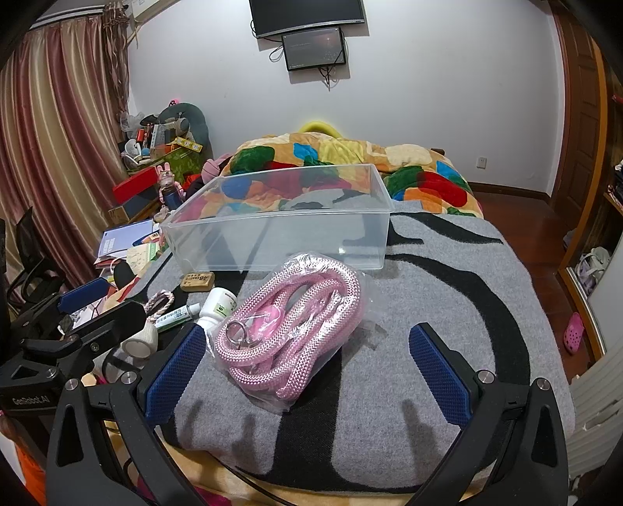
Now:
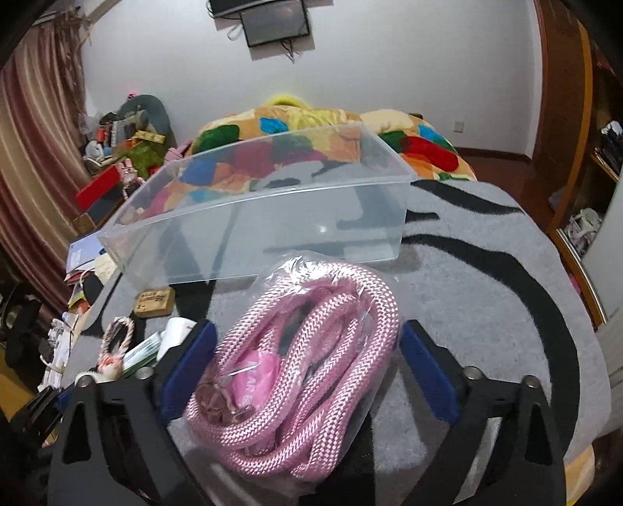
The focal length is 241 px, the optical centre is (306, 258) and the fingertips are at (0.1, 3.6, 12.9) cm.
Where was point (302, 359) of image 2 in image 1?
[298, 316]
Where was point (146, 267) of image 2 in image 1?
[192, 256]
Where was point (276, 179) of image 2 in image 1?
[302, 202]
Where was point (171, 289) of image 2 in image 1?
[212, 273]
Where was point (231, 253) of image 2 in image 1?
[261, 253]
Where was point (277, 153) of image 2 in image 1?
[305, 179]
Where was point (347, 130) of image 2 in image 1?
[362, 167]
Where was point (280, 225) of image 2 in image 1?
[300, 237]
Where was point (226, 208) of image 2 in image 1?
[260, 220]
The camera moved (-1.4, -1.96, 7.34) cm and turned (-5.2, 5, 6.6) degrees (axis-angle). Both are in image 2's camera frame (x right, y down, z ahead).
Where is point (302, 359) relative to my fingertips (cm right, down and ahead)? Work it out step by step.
Match in image 1: (298, 316)
Lens distortion: too large to triangulate
Depth by eye ≈ 10.0 cm
Right of the camera ≈ -0.2 cm
Down from the camera ≈ 4.5 cm
From the fingertips = (right, down, depth) - fingertips = (-0.2, 4.5, 10.0) - (0.1, 3.6, 12.9) = (-0.3, 0.9, -2.9) cm
Between the fingers? maybe
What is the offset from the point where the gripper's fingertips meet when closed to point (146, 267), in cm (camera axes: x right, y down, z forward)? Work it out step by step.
Match in image 1: (192, 256)
Lens distortion: too large to triangulate
Depth by eye ≈ 18.2 cm
Right of the camera ≈ -14.4 cm
Down from the camera ≈ 0.8 cm
From the fingertips = (right, down, depth) - fingertips = (-14.4, 0.8, 18.2) - (0.1, 3.6, 12.9) = (-14.5, -2.8, 5.3) cm
Between the fingers? no
